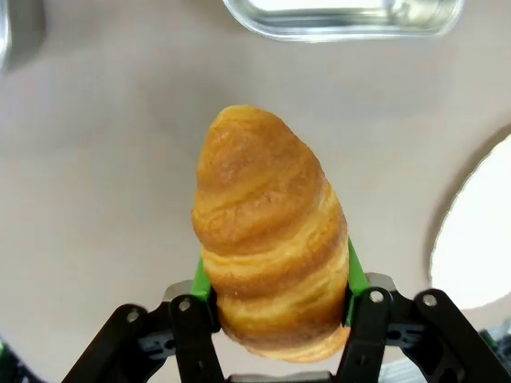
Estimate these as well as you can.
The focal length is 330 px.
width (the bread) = 2 in
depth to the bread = 4 in
